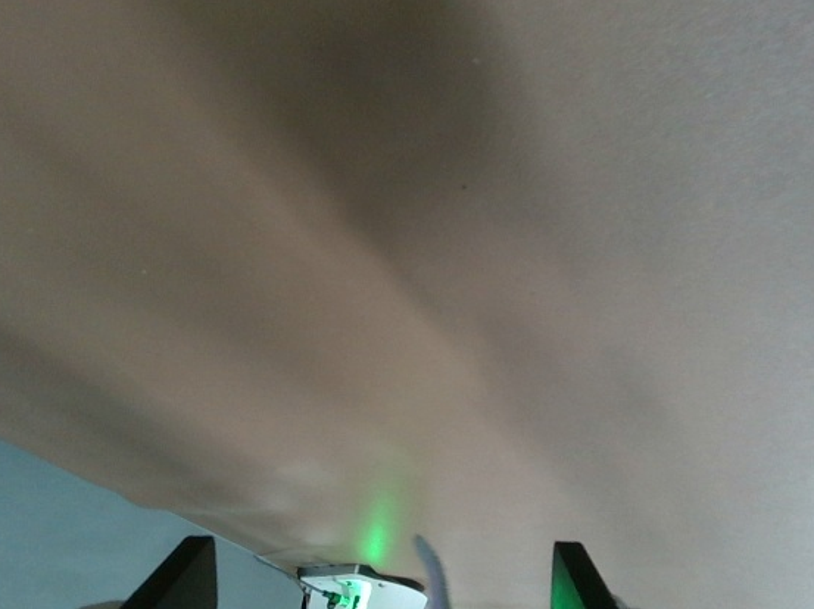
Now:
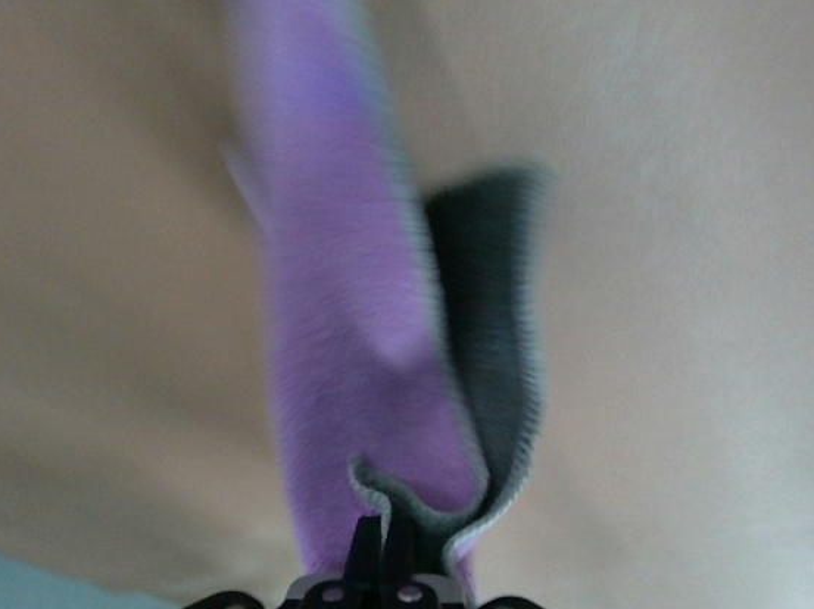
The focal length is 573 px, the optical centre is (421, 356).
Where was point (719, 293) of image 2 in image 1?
out of view
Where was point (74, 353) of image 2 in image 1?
[79, 225]
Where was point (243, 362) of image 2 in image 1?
[288, 262]
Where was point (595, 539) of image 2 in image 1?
[679, 535]
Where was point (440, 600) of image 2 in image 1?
on the gripper
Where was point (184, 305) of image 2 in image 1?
[216, 169]
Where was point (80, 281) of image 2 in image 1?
[79, 119]
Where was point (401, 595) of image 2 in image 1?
on the gripper
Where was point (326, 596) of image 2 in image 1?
on the gripper
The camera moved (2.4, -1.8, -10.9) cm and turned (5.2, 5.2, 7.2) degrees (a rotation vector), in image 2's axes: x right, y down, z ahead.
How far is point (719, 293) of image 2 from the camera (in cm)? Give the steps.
Match in image 1: out of view, so can't triangulate
Estimated depth ≈ 38.4 cm
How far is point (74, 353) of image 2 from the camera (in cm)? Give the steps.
Match in image 1: (79, 225)
Lens distortion: small
Without the rotation = (79, 225) rotated by (-5.2, -5.2, -7.2) degrees = (-2, 321)
Disparity in x = -2 - 74 = -76 px
Pixels from centre = -2 - 421 = -423 px
Depth = (focal length × move right - pixels from centre × move ahead) / disparity = (573 × 2.4 - (-423) × (-10.9)) / (-76) = (1375.2 - 4610.7) / (-76) = -3235.5 / (-76) = 42.6 cm
